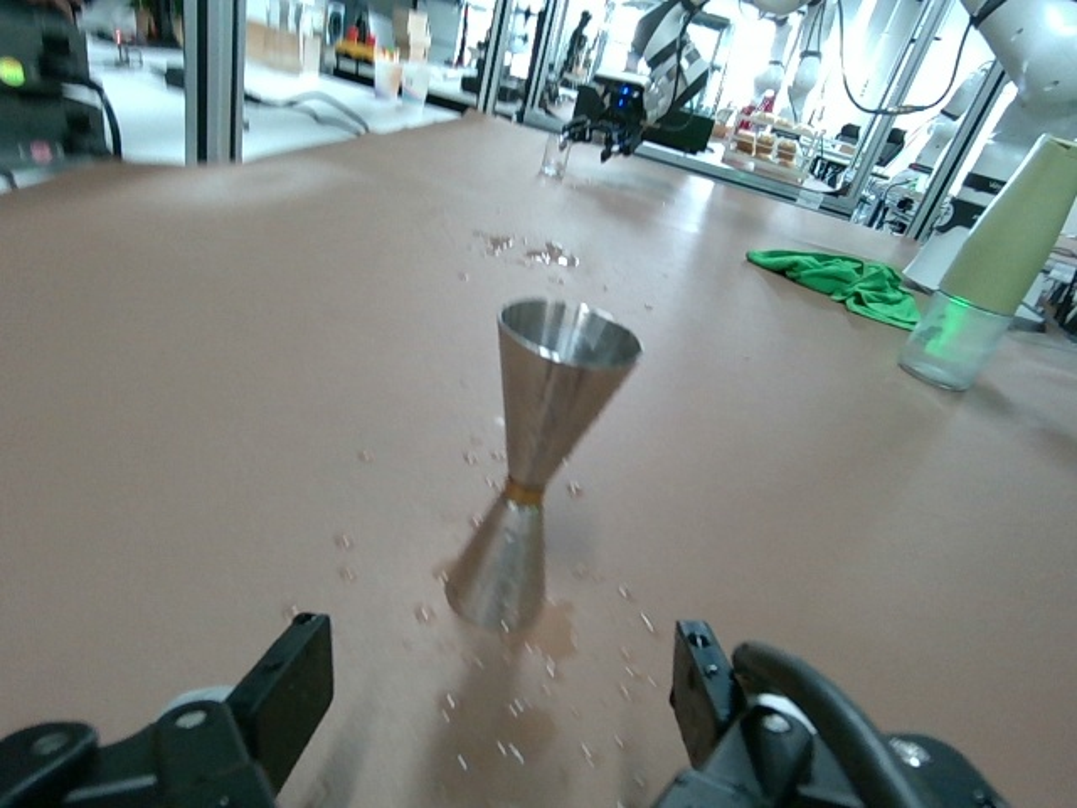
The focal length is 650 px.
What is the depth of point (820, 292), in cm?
88.7
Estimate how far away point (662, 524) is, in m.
0.334
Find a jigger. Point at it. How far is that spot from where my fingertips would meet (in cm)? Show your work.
Where the fingertips would meet: pixel (502, 658), depth ~ 16.4 cm
Jigger: pixel (547, 457), depth ~ 21.9 cm
Ahead = object depth - fingertip depth = 21.9 - 16.4 = 5.5 cm
Right of the fingertips ~ 1.2 cm
Down from the fingertips ~ -4.7 cm
Total distance = sqrt(ahead**2 + right**2 + down**2) = sqrt(5.5**2 + 1.2**2 + (-4.7)**2) = 7.3 cm
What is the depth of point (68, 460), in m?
0.269
